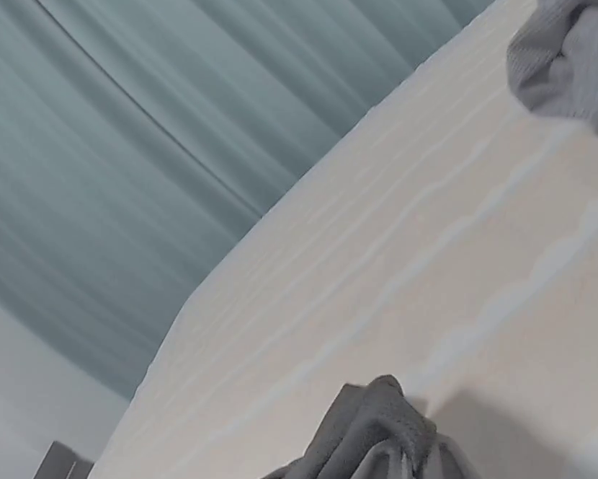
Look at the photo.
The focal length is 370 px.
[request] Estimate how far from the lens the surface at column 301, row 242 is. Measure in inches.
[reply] The depth is 19 in.
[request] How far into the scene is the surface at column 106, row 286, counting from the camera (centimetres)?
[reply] It's roughly 179 cm from the lens.
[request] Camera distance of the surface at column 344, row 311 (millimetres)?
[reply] I'd say 244 mm.
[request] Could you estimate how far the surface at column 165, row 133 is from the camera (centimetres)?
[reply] 138 cm from the camera.
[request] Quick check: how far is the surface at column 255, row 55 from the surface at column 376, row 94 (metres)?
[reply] I get 0.43 m.
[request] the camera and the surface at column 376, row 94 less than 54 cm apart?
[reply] no
